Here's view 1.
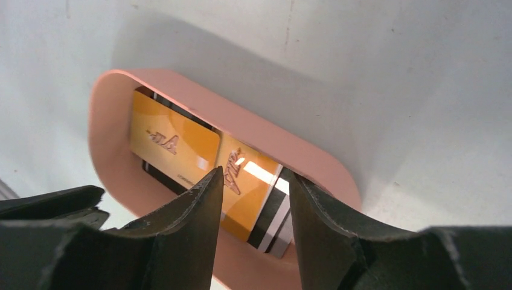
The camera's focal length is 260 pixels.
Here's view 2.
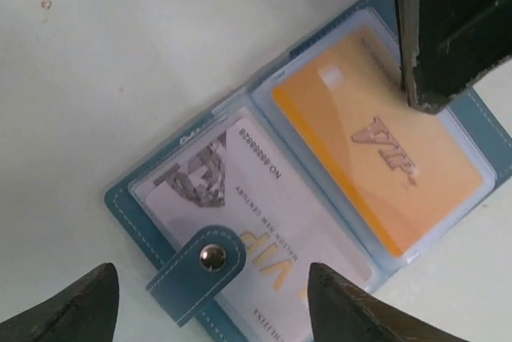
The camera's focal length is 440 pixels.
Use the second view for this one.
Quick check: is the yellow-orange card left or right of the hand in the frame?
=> right
